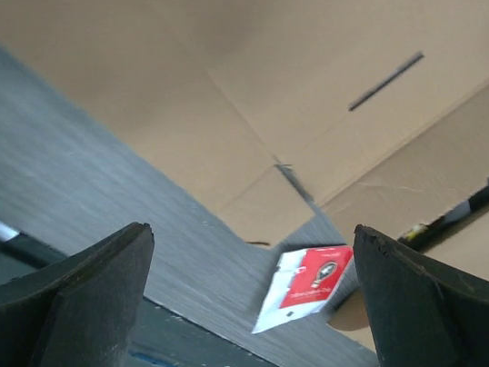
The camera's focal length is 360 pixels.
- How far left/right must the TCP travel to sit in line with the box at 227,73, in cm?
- 1.4 centimeters to the left
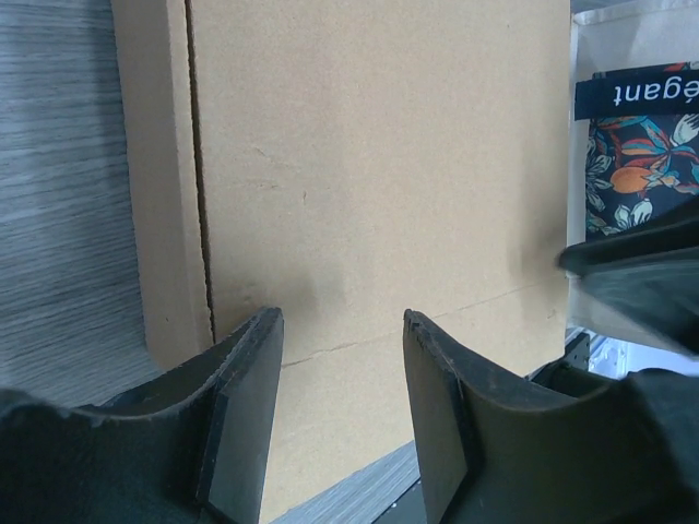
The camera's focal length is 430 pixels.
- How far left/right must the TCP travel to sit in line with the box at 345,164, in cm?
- 0.2 centimeters to the right
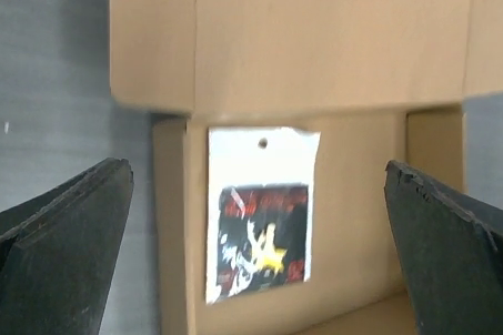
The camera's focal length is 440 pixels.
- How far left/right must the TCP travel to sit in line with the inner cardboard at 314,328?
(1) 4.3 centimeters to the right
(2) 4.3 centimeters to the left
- (1) 4.3 centimeters to the right
